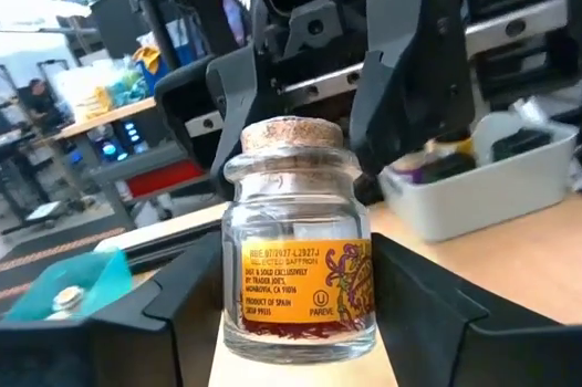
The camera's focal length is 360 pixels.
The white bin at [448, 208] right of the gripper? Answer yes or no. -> Yes
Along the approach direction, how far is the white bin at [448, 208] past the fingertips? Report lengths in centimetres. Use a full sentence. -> Along the gripper's pointing direction, the white bin at [448, 208] lies ahead of the fingertips by 27.0 centimetres.
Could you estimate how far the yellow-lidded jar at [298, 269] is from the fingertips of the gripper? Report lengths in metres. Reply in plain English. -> Straight-line range from the fingertips to the yellow-lidded jar at [298, 269]: 0.029 metres.
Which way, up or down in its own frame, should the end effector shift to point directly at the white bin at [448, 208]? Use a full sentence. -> To aim directly at the white bin at [448, 208], the end effector must shift, in its own frame, down.
